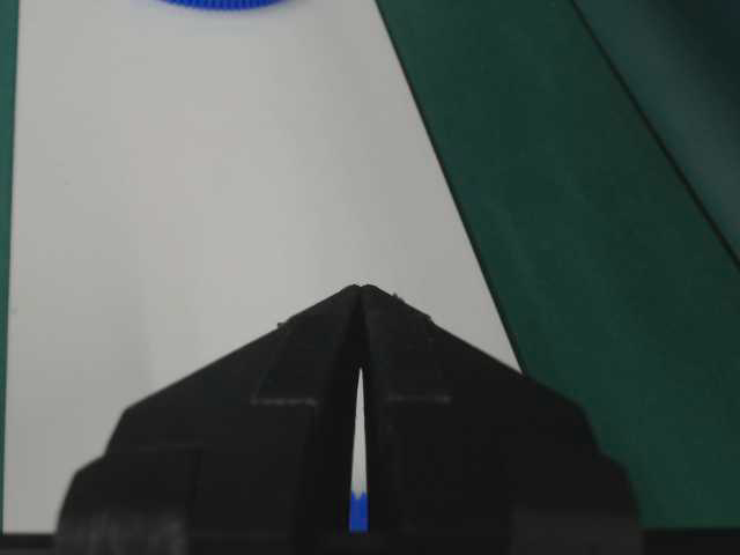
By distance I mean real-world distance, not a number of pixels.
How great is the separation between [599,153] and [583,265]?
0.318ft

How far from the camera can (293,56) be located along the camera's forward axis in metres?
0.462

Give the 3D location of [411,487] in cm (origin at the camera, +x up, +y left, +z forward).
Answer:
(-1.9, -0.4, 7.1)

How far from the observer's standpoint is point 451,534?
0.214 feet

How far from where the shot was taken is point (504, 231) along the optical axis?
437mm

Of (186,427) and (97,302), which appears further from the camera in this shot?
(97,302)

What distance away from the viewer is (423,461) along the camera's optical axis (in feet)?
0.244

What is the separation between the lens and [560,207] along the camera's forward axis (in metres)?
0.455

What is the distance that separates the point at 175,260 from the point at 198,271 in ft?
0.041

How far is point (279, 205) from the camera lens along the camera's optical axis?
0.393 meters

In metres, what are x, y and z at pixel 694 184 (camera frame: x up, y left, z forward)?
(0.067, -0.213, 0.487)

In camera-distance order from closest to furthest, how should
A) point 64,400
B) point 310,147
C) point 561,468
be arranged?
point 561,468
point 64,400
point 310,147

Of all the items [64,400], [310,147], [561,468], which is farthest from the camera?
[310,147]

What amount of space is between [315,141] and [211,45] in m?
0.098

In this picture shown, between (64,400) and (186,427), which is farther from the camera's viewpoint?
(64,400)

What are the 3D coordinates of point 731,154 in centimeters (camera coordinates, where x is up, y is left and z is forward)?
(9.0, -24.6, 50.4)

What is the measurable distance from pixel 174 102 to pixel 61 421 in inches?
7.87

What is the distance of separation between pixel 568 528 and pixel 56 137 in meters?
0.388

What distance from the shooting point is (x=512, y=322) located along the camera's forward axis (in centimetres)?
39.9

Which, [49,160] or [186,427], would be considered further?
[49,160]

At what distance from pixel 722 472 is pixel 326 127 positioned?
27.6cm

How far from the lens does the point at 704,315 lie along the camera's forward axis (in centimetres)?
42.6

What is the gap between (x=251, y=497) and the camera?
0.068 meters
